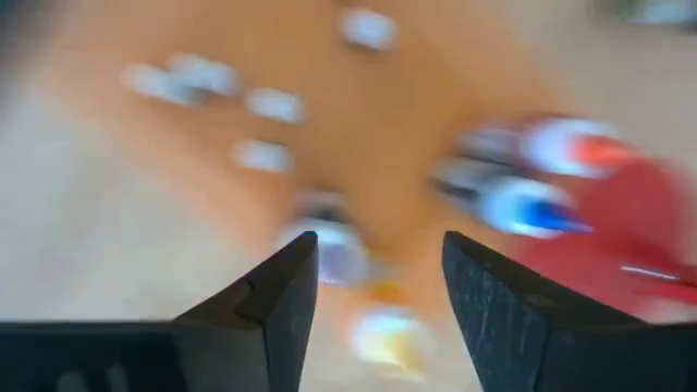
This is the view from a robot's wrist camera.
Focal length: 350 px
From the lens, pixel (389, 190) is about twenty-six centimetres away.
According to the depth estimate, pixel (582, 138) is sixteen centimetres from the camera.
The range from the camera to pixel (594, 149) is sixteen centimetres.
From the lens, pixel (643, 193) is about twenty-five centimetres away.
